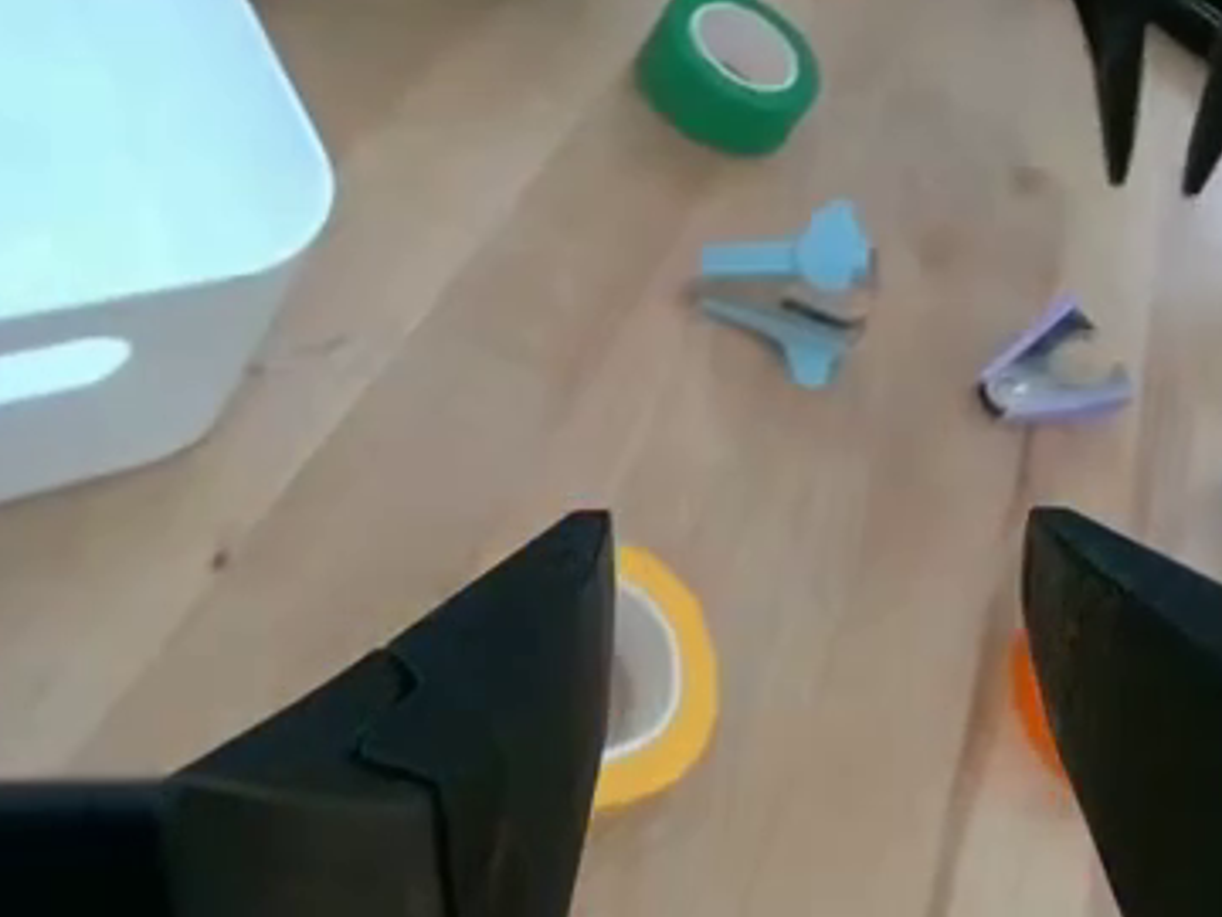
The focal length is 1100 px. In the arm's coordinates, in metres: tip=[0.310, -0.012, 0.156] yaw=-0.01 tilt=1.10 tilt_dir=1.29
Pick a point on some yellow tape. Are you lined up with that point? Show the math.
Yellow tape: at (670, 684)
Going straight down, the gripper lands at: (389, 892)
Offset right in the image ≈ 0.049 m
Offset up in the image ≈ 0.043 m
Image right, in the arm's axes = (cos(yaw), sin(yaw)) = (cos(-0.01), sin(-0.01)) = (1.000, -0.010)
Image up, in the arm's axes = (-sin(yaw), cos(yaw)) = (0.010, 1.000)
Move = offset right · image right + offset up · image up = 0.049 · (1.000, -0.010) + 0.043 · (0.010, 1.000) = (0.049, 0.043) m
New position = tip + move = (0.310, -0.012) + (0.049, 0.043) = (0.359, 0.031) m
Distance to move = √(0.049² + 0.043²) = 0.065 m
Lined up (within 0.02 m)? 0.065 ≥ 0.02, so no
